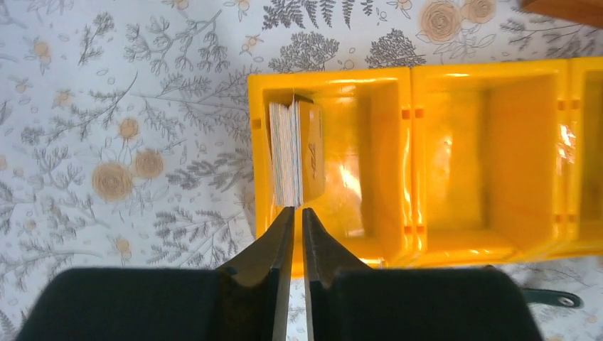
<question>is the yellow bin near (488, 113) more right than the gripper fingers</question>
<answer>yes</answer>
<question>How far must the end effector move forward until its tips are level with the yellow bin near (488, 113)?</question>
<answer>Approximately 6.3 inches.</answer>
